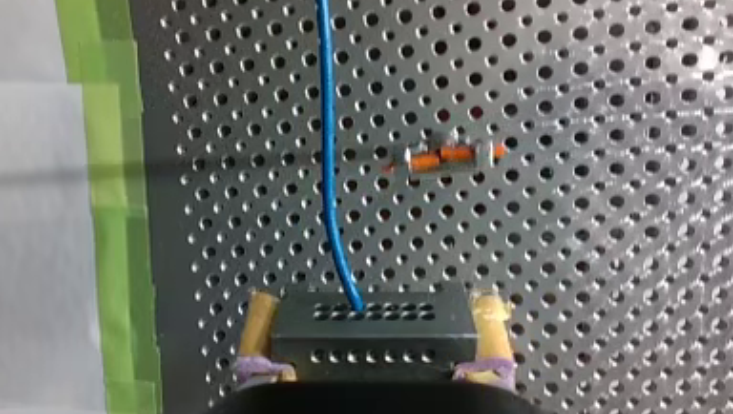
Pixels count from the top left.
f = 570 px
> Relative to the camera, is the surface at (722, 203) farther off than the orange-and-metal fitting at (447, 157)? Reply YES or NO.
YES
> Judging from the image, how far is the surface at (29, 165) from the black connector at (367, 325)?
approx. 35.8cm
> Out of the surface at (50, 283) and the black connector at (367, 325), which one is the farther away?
the surface at (50, 283)
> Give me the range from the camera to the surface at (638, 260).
approx. 33.4cm
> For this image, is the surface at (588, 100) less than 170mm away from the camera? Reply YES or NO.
NO
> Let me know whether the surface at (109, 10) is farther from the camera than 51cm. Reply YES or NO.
NO
